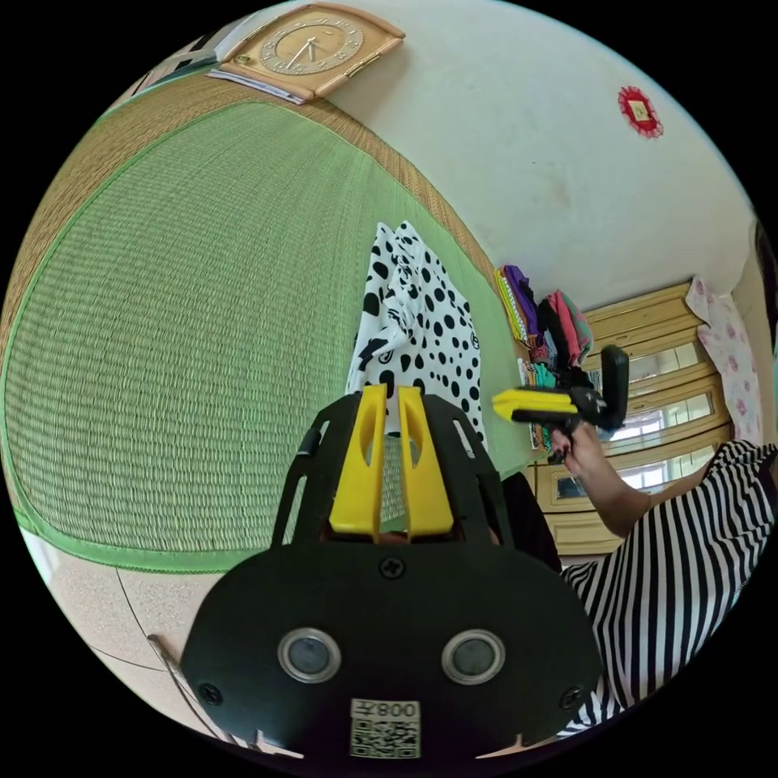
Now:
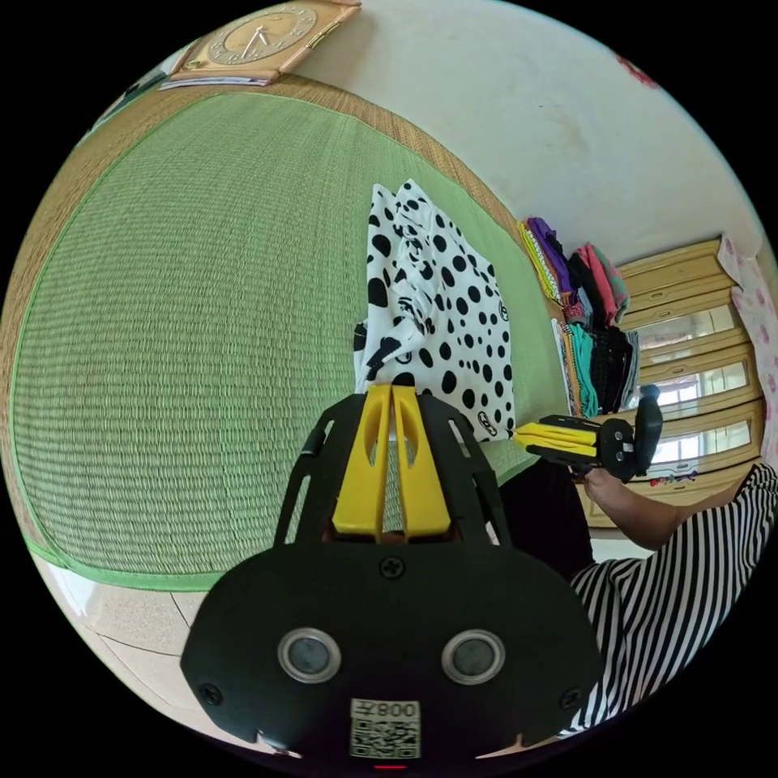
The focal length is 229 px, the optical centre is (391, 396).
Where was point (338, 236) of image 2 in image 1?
[351, 264]
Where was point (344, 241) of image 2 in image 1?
[355, 269]
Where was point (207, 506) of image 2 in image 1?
[220, 480]
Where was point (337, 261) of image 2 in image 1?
[349, 285]
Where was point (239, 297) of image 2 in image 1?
[271, 299]
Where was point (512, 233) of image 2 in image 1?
[489, 278]
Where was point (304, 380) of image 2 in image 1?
[318, 378]
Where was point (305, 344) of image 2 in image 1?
[320, 349]
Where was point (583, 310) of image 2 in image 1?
[547, 352]
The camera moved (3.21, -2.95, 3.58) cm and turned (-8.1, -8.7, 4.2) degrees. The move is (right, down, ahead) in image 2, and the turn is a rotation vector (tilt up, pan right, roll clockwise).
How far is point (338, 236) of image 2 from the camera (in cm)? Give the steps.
Same point in image 1: (351, 264)
Lens distortion: too large to triangulate
Estimated depth ≈ 21.9 cm
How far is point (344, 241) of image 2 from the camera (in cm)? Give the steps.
Same point in image 1: (355, 269)
Lens distortion: too large to triangulate
Estimated depth ≈ 22.2 cm
